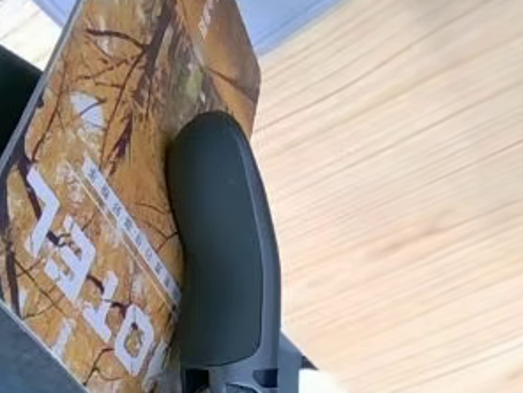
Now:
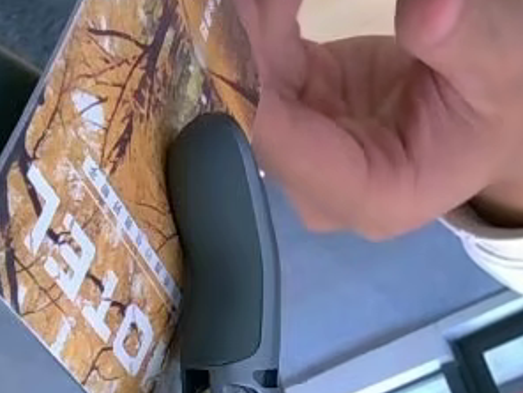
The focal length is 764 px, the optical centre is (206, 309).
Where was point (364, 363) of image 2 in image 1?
out of view
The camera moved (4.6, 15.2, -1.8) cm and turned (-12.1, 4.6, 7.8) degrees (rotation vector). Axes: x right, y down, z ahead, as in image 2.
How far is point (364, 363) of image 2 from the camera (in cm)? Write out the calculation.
Match in image 1: out of view, so can't triangulate
Depth by eye ≈ 365.1 cm
